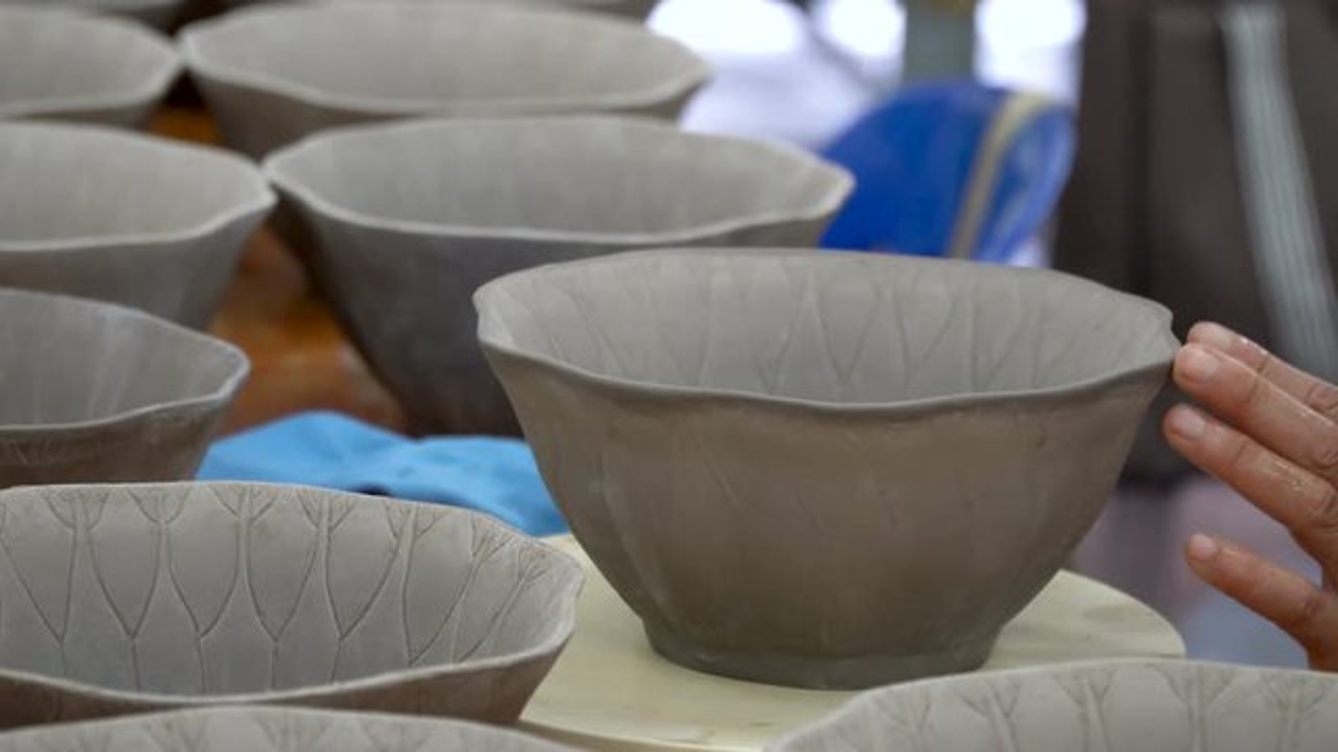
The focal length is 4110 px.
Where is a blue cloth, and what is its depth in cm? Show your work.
Pixel: (391, 466)
Edge pixels: (216, 445), (546, 491)
Span in the image = sqrt((546 - 216)**2 + (491 - 445)**2) = 333 px
Actual span ~ 11.8 cm
Distance from the camera = focal length * actual span / span in the image = 4110 * 11.8 / 333 = 145.6 cm
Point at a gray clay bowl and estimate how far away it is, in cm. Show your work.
Pixel: (826, 445)
Edge pixels: (525, 427), (1121, 458)
Span in the image = sqrt((1121 - 525)**2 + (458 - 427)**2) = 597 px
Actual span ~ 17.8 cm
Distance from the camera = focal length * actual span / span in the image = 4110 * 17.8 / 597 = 122.5 cm
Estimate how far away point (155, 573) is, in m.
1.167
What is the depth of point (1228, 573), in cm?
133.3
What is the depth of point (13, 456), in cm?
121.5
